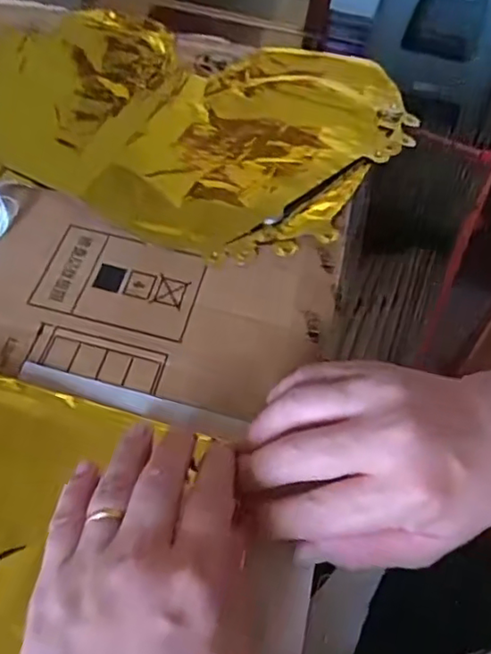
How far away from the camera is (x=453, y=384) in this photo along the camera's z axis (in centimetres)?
27.5

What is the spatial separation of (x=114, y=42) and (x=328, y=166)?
0.695ft

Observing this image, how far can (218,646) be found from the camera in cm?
19.9

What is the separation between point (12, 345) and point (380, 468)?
0.198 m

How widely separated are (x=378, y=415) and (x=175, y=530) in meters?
0.093

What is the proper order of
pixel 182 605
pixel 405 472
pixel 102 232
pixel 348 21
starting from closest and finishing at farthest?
pixel 182 605 < pixel 405 472 < pixel 102 232 < pixel 348 21

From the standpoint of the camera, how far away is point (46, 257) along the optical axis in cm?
34.8

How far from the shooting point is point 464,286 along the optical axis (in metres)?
0.878

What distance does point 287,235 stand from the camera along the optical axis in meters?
0.375

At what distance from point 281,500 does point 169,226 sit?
0.190 metres

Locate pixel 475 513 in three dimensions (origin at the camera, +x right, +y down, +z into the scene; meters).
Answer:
(0.092, 0.076, 0.245)

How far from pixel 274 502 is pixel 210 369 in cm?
8.7

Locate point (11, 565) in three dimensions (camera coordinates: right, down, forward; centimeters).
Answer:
(-9.8, 10.0, 24.2)

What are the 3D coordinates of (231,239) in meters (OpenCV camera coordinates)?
(-0.009, -0.054, 0.368)

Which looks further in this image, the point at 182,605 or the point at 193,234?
the point at 193,234

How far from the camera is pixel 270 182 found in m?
0.399

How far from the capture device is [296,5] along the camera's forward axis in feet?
6.524

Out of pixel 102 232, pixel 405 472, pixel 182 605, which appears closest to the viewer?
pixel 182 605

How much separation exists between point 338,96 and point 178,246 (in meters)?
0.199

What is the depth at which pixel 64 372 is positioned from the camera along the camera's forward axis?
30.4 centimetres

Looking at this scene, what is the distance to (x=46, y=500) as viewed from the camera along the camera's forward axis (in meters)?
0.261

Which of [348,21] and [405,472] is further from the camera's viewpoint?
[348,21]

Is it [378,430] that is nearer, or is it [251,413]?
[378,430]
